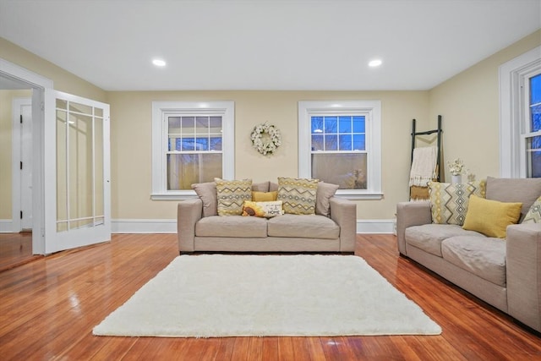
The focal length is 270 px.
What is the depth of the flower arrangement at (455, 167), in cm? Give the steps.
Endpoints: (456, 158), (456, 175)
True size ≈ 22.1 cm
Size in the image = 175 - 158 = 17 px
Distance = focal length · true size / size in the image = 270 · 22.1 / 17 = 351.0 cm
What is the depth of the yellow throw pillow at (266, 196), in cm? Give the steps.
Endpoints: (252, 196), (277, 196)
True size ≈ 35.3 cm
Size in the image = 277 - 252 = 25 px
Distance = focal length · true size / size in the image = 270 · 35.3 / 25 = 381.2 cm
